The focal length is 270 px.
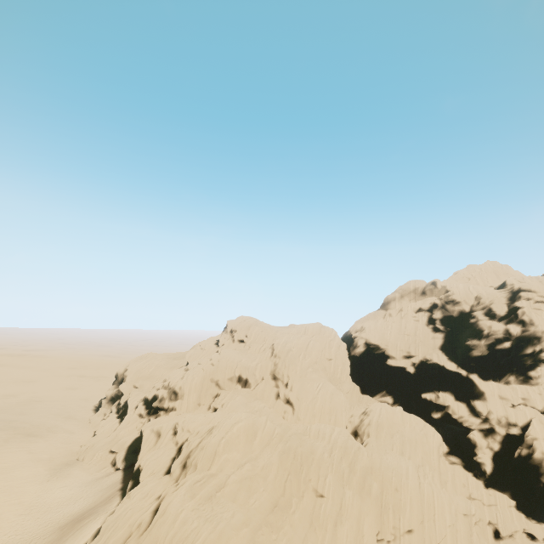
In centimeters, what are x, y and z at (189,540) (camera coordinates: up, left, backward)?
(-2074, 641, -2103)

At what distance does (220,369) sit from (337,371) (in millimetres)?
25446

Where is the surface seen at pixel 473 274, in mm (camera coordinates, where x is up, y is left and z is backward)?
(-750, -50886, -68562)

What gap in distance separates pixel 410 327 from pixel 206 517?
172ft

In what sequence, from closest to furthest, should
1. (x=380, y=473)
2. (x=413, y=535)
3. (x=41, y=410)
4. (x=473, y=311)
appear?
(x=413, y=535)
(x=380, y=473)
(x=473, y=311)
(x=41, y=410)

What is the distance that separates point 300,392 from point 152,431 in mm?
23683

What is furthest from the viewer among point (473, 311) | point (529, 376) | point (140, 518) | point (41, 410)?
point (41, 410)

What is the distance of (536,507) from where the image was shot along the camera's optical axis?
39.0 metres

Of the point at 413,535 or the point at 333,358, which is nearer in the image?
the point at 413,535

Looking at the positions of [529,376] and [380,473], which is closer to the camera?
[380,473]

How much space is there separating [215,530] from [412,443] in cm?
3536

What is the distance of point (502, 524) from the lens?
36938 millimetres

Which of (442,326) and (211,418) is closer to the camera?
(211,418)

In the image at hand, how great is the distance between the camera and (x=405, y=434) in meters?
44.8

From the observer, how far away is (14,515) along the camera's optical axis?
106ft

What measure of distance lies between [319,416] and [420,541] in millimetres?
17410

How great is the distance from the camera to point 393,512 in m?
32.2

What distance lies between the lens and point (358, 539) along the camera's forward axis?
28.0 meters

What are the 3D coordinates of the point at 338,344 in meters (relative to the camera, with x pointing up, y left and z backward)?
(-16.80, -15.42, -62.88)

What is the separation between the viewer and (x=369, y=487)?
106 ft

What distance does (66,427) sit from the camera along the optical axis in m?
60.1

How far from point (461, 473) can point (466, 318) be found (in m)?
27.5

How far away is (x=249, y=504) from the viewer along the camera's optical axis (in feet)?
85.0
